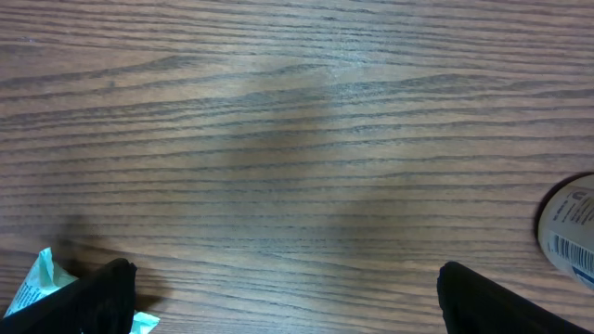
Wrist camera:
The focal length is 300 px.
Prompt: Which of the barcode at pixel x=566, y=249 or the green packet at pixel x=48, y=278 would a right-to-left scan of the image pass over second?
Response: the green packet

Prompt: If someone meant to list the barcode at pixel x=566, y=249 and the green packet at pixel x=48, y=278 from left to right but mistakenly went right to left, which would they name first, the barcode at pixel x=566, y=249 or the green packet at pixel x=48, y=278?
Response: the barcode

